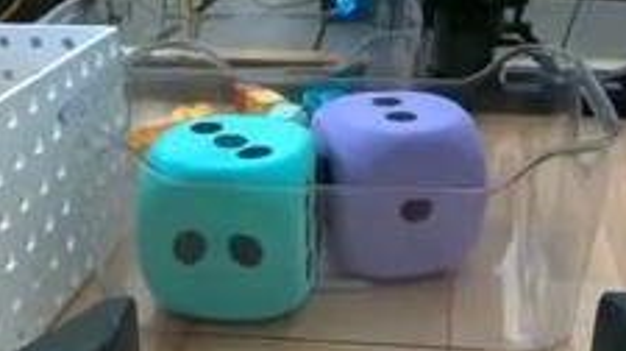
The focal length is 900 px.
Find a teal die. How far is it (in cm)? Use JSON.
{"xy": [226, 215], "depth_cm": 41.7}
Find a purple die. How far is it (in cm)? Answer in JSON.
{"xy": [402, 185], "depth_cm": 45.6}
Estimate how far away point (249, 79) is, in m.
0.804
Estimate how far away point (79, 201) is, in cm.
46.6
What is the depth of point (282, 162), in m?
0.422
